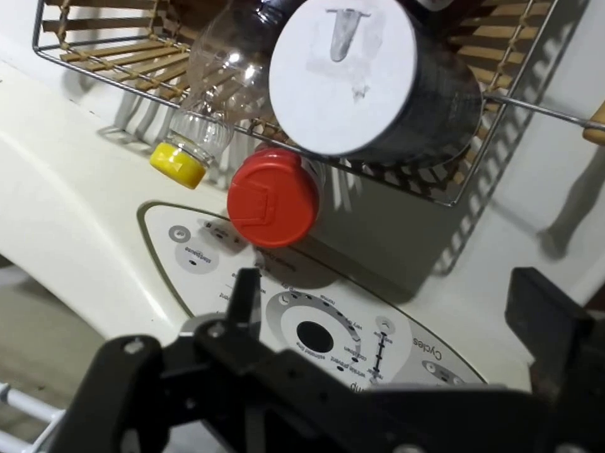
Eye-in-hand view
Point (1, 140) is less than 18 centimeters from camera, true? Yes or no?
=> No.
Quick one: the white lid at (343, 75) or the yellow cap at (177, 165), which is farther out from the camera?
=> The yellow cap.
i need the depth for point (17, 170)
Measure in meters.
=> About 0.376 meters.
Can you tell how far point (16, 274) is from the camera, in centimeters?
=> About 67.7 centimeters.
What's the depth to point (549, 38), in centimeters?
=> About 39.0 centimeters.
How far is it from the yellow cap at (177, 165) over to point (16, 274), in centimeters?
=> About 52.3 centimeters.
